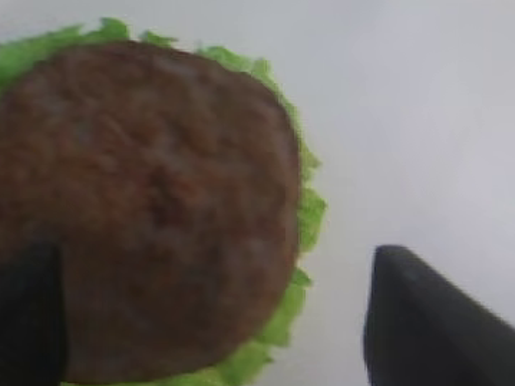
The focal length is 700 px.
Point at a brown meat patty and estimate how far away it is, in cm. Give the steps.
Pixel: (148, 157)
Edges: (120, 42), (120, 382)
Size in the image = 382 − 42 = 340 px
Physical size ≈ 8.7 cm
Distance from the camera = focal length × physical size / size in the image = 700 × 8.7 / 340 = 17.9 cm
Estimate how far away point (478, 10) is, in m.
0.219
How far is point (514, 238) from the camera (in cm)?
21.7
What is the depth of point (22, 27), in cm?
21.4
